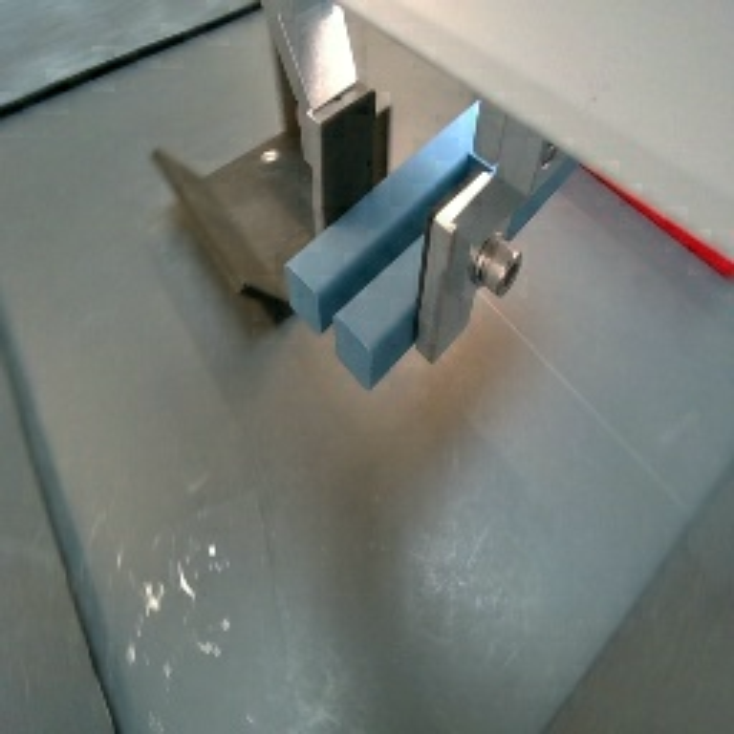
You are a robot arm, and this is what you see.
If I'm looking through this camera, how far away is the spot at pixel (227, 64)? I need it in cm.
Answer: ~42 centimetres
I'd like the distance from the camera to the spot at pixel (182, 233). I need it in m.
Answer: ~0.31 metres
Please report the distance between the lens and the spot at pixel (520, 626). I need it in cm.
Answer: ~20 centimetres
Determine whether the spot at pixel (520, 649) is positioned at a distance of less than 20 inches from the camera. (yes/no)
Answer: yes
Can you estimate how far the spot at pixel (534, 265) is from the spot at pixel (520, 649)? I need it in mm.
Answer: ~183 millimetres
